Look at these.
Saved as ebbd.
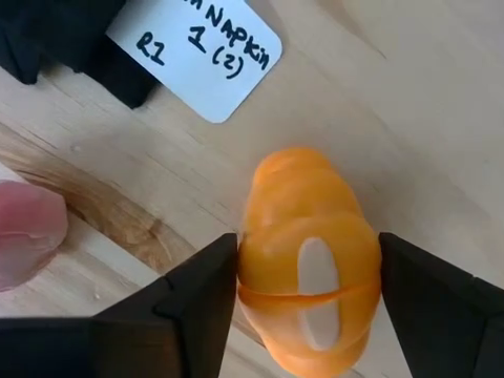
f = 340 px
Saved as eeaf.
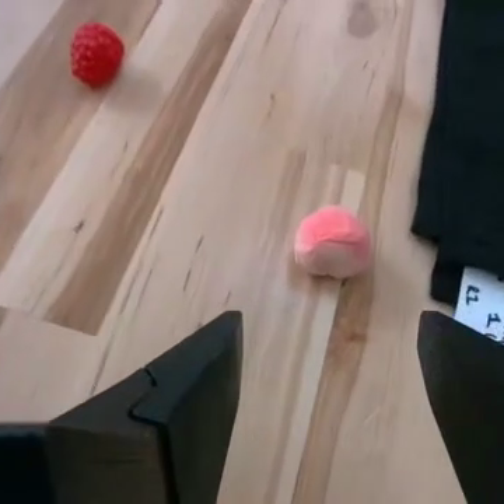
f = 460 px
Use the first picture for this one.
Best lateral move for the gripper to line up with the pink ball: left.
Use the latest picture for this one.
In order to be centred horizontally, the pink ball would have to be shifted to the left.
